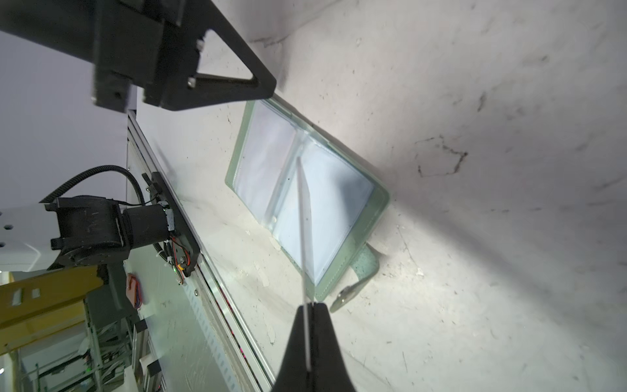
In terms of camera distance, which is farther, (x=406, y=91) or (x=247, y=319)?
(x=247, y=319)

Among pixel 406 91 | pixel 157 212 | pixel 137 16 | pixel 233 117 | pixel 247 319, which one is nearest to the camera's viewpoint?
pixel 137 16

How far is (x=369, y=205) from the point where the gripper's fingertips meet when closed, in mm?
76

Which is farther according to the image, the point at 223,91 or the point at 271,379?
the point at 271,379

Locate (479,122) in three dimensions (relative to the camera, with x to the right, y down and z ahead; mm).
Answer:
(81, -30, 105)

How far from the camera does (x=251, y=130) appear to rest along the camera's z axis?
0.219 meters

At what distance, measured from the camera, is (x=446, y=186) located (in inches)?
4.61

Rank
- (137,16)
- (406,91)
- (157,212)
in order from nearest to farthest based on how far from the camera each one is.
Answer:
1. (137,16)
2. (406,91)
3. (157,212)

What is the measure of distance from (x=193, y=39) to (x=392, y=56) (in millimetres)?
114

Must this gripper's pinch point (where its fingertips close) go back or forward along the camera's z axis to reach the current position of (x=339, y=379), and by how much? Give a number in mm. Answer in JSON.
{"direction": "back", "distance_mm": 36}

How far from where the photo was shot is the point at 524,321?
0.337 feet

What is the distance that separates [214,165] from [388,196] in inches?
8.75

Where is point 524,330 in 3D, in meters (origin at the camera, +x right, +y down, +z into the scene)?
(0.101, 0.061, 0.103)

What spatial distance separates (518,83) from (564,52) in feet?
0.050

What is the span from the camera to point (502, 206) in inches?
4.07

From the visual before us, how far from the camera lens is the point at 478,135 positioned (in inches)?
4.17

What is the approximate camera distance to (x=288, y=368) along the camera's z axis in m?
0.063

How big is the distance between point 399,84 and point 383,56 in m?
0.019

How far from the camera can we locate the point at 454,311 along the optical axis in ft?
0.399

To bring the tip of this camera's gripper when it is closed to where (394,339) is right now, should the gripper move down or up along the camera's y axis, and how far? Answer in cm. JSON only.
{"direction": "down", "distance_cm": 4.1}

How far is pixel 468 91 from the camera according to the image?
0.106 m

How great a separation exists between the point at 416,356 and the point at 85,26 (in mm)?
244

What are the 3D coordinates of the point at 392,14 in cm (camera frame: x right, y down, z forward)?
(4.7, -9.3, 12.4)

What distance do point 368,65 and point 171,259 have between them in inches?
17.42

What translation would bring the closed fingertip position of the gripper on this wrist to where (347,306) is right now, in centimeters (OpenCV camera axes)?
(2.9, 3.1, 7.3)

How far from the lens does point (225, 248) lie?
0.282m

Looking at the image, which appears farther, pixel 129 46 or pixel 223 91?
pixel 223 91
